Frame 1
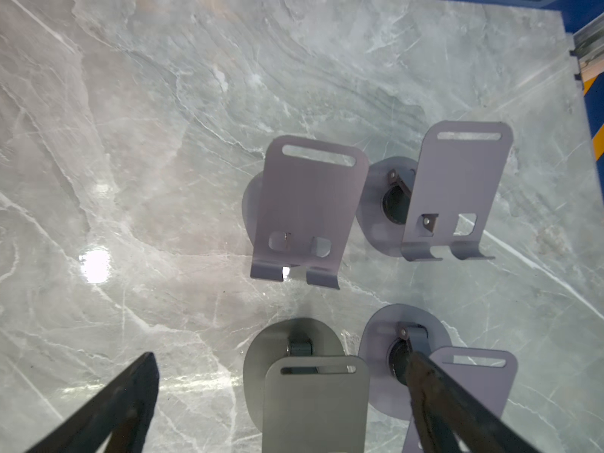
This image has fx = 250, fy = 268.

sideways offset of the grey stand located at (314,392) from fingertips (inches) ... right: 0.7
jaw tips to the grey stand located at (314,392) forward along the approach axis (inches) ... 0.9
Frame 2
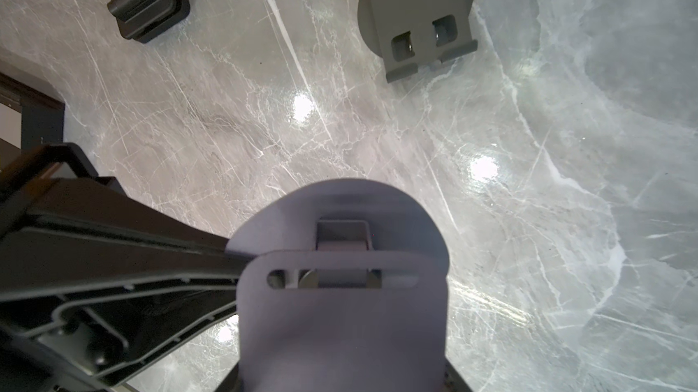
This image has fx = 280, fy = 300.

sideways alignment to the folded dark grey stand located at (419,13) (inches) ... right: 2.0
